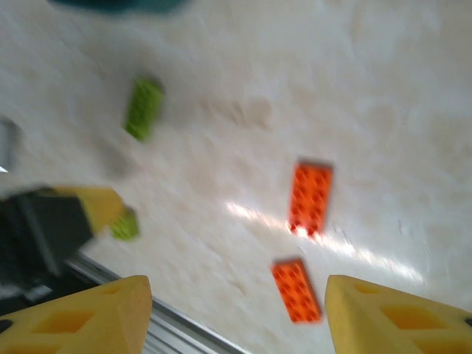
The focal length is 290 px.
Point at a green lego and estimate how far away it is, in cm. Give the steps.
Pixel: (146, 101)
Endpoints: (136, 138), (152, 81)
Apparent size = √((152 - 136)² + (138 - 81)²) = 59 px
Physical size ≈ 6.5 cm
Distance from the camera = focal length · physical size / apparent size = 290 · 6.5 / 59 = 31.9 cm
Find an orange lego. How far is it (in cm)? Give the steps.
Pixel: (290, 276)
Endpoints: (285, 262), (308, 322)
Apparent size = √((308 - 285)² + (322 - 262)²) = 64 px
Physical size ≈ 6.4 cm
Distance from the camera = focal length · physical size / apparent size = 290 · 6.4 / 64 = 29.0 cm
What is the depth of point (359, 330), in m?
0.070
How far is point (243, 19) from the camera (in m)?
0.247
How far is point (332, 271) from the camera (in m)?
0.269
